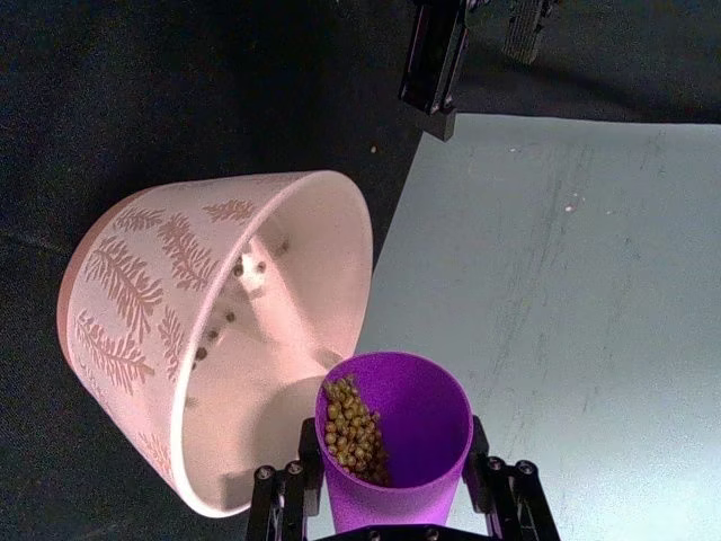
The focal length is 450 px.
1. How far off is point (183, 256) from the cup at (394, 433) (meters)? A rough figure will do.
They're about 0.10 m apart.
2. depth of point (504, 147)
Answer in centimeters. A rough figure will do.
It's roughly 79 cm from the lens.
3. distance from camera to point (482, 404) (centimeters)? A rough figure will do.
Its depth is about 69 cm.
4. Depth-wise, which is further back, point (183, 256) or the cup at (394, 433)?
The cup at (394, 433) is the farther one.
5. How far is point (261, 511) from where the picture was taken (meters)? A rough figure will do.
Close to 0.12 m.
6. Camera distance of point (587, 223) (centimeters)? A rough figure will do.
I'd say 71 cm.
